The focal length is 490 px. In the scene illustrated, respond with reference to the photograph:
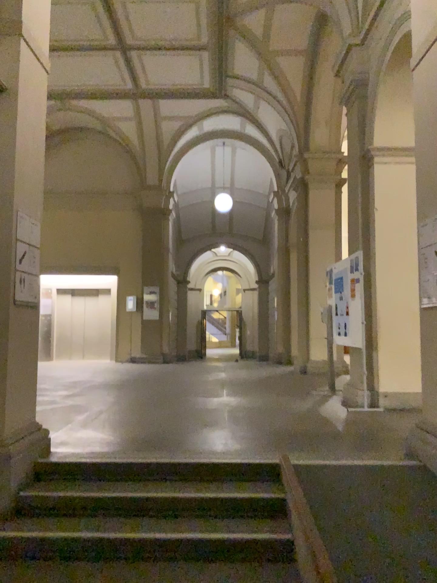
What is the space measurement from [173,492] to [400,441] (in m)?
1.87

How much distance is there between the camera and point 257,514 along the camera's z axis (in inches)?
127

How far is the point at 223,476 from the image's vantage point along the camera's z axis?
359 cm

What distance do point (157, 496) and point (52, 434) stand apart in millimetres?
1557

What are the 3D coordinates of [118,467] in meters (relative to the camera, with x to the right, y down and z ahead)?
(-0.74, 1.36, 3.65)

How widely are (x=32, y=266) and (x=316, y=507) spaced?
2.50m

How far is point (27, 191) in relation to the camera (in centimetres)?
349

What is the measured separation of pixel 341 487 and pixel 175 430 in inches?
80.3

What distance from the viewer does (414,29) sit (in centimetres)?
386

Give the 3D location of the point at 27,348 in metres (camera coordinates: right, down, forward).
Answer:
(-1.37, 0.46, 3.50)

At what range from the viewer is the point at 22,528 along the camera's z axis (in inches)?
117

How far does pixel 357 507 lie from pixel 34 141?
10.8 feet

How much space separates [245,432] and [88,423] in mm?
1566

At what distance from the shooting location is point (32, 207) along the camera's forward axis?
3.52 m

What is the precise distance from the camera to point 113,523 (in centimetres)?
311

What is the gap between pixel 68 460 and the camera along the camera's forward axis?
3.75 metres

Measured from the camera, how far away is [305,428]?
4.89 m

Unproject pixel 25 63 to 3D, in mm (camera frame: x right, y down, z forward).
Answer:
(-1426, -1639, 3602)
